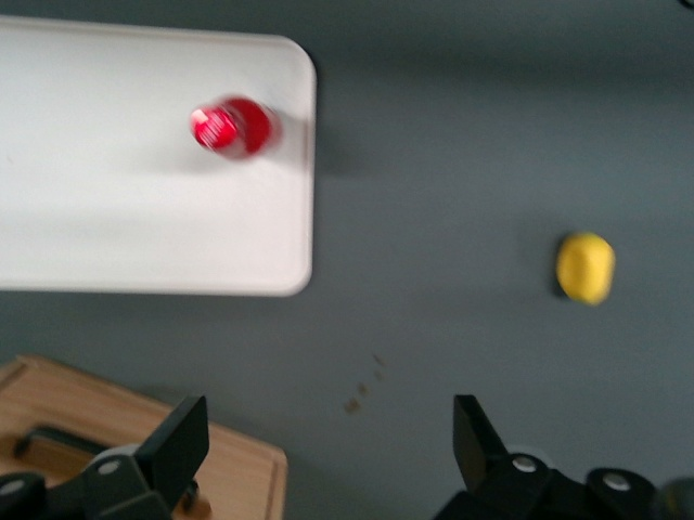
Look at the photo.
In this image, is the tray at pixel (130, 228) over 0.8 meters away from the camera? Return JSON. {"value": false}
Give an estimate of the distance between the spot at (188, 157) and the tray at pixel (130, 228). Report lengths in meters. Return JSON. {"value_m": 0.102}
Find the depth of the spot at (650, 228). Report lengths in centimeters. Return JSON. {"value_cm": 50.8}
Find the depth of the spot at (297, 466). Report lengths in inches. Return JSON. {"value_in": 22.2}
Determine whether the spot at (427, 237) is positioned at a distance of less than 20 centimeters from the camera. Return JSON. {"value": false}
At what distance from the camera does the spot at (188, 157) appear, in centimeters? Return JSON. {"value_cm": 43.7}
